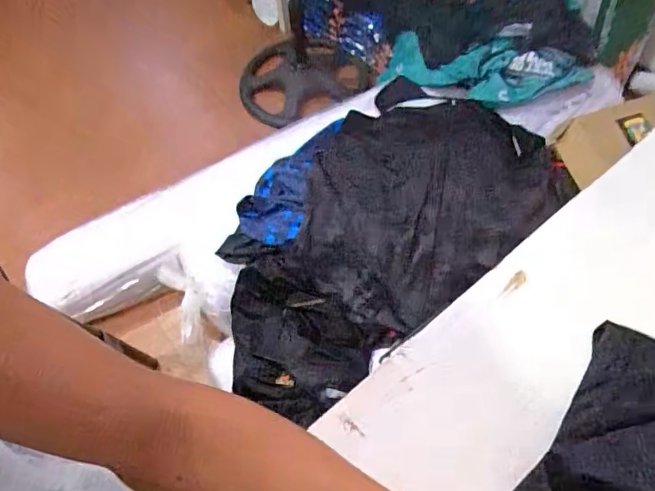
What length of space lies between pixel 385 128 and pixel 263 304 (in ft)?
1.905

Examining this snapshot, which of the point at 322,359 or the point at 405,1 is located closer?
the point at 322,359

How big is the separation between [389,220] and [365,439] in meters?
0.874

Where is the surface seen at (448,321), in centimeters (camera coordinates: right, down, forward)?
(9.3, 5.9, 37.5)

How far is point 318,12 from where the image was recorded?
183.9cm

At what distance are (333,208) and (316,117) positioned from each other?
18.13 inches

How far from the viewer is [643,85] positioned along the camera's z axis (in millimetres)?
1569

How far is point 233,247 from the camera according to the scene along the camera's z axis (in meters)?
1.180

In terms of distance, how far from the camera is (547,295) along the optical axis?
37.1 centimetres

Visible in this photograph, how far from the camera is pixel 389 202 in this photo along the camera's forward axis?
118.2 centimetres

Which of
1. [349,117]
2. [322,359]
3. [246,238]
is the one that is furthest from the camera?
[349,117]

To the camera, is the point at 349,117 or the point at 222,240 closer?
the point at 222,240

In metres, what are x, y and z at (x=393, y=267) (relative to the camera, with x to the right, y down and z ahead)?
(0.156, 0.052, 1.143)

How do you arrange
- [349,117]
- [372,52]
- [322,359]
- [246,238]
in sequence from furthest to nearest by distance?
[372,52], [349,117], [246,238], [322,359]

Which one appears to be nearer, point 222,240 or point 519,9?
point 222,240

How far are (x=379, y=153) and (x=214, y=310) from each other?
0.572 metres

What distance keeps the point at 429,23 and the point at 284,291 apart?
4.308 ft

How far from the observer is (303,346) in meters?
1.099

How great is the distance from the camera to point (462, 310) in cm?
38.0

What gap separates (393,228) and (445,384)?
835 millimetres

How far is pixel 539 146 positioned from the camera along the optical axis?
1.199 metres

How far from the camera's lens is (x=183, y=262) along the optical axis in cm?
124.5

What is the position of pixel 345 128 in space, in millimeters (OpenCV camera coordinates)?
(51, -329, 1360)
